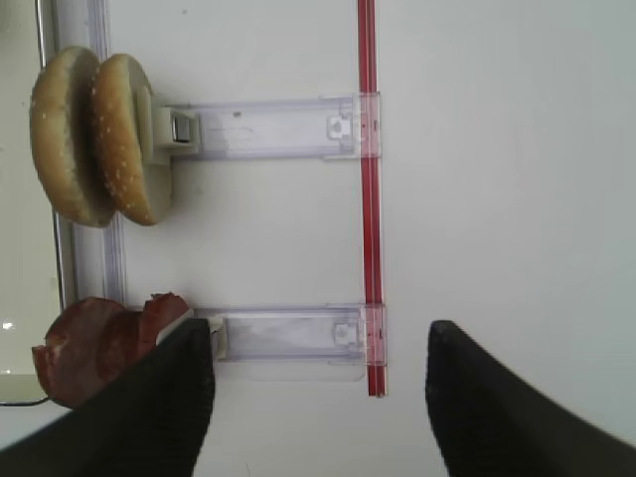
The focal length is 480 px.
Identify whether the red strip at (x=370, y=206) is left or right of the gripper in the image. right
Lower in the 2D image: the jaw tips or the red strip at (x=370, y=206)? the jaw tips
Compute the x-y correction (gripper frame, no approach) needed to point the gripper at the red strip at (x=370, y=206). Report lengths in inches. right: 1.2, down: 1.0
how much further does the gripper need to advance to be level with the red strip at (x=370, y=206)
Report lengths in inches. 7.1
